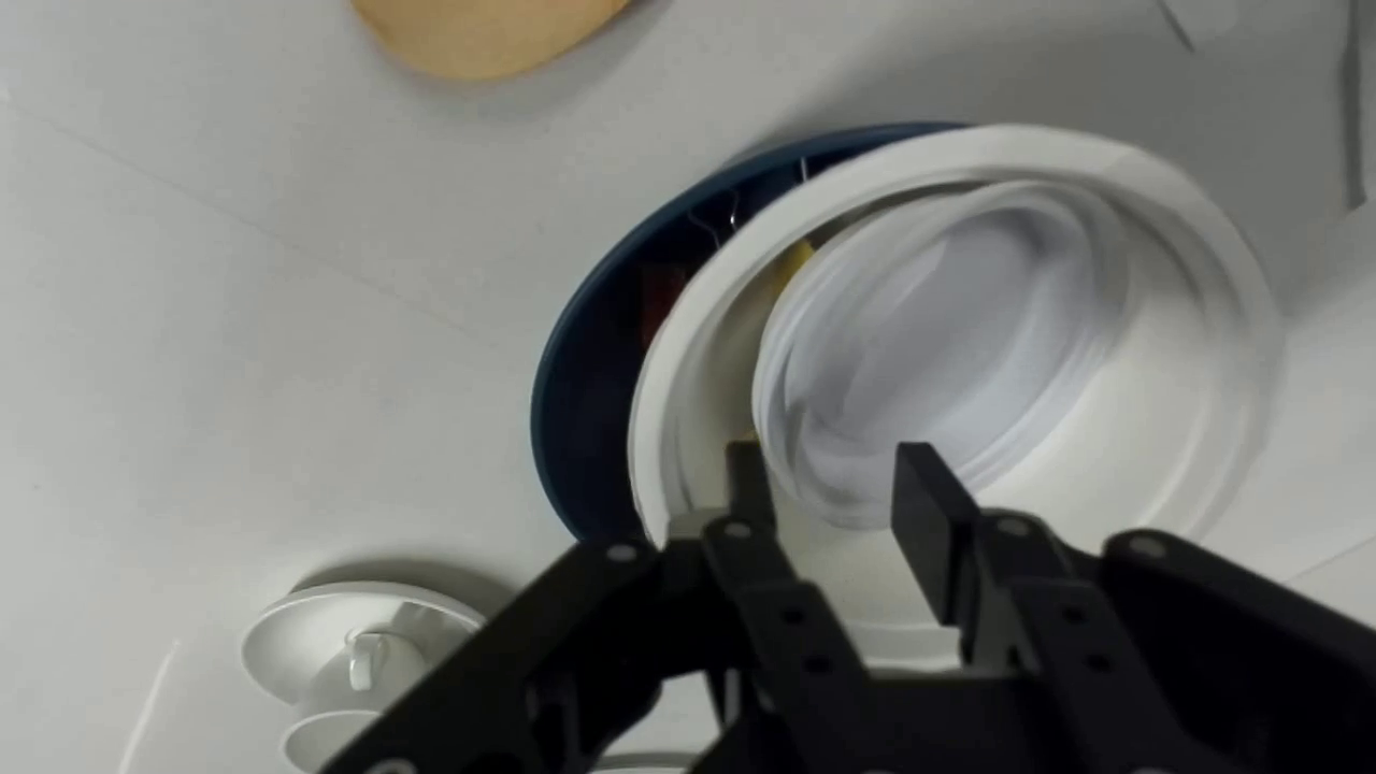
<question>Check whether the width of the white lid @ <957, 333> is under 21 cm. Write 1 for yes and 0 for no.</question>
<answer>1</answer>
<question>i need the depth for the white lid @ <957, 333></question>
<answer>about 20.6 cm</answer>
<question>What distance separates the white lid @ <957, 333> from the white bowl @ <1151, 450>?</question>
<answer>about 6.1 cm</answer>
